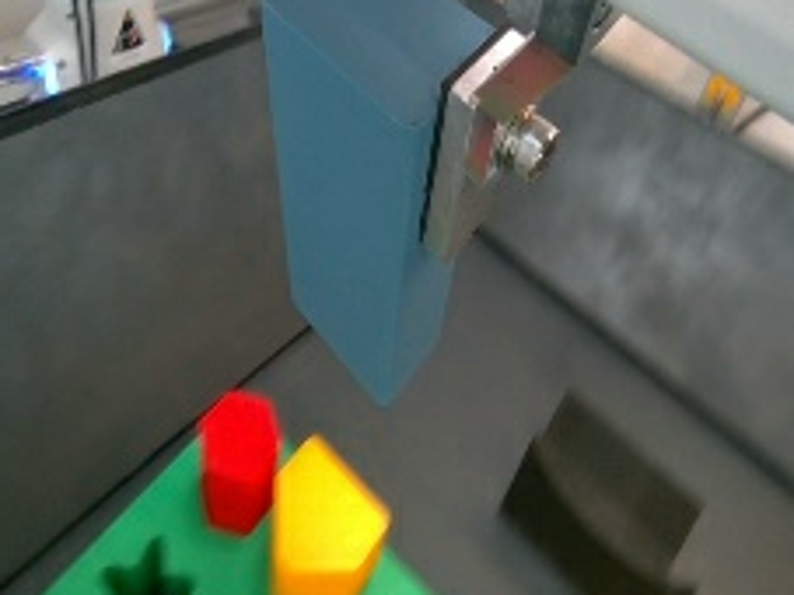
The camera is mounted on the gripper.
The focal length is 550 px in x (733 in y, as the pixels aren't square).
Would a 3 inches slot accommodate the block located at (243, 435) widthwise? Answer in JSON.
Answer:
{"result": true}
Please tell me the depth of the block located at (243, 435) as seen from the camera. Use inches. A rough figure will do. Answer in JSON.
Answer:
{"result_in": 13}
